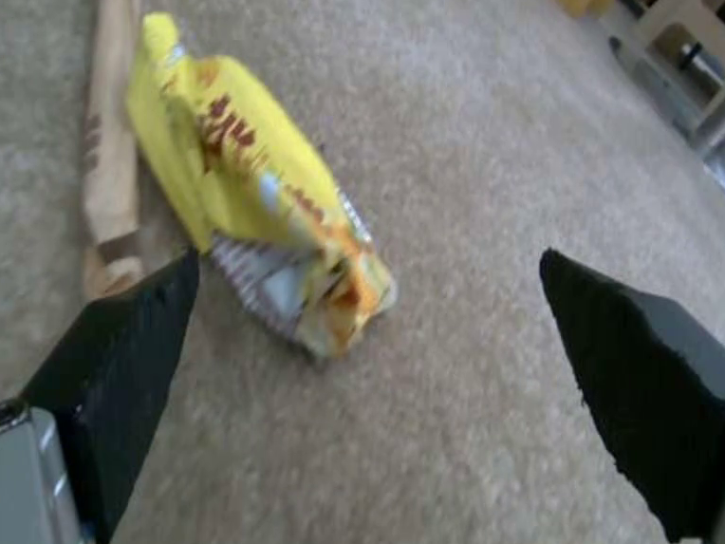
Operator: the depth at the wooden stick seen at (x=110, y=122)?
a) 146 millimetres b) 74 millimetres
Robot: a
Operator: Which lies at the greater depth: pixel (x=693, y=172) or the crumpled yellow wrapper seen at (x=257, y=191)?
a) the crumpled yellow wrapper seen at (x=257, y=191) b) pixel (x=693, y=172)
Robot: b
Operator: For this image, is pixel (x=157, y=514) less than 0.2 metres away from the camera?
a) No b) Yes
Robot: b
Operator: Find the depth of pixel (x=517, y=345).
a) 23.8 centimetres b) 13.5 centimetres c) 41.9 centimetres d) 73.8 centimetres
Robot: a
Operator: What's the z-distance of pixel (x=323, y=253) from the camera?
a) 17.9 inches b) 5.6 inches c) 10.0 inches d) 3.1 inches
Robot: b
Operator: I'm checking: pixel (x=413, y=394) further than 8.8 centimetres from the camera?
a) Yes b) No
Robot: a
